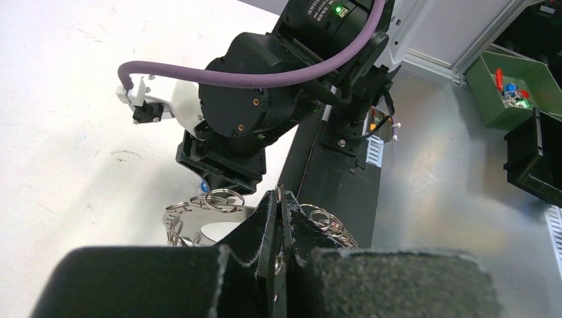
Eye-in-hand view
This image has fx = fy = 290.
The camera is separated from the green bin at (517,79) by seventy-four centimetres.
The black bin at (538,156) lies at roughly fifty centimetres from the camera.
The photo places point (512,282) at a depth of forty-five centimetres.
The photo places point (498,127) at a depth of sixty-three centimetres.
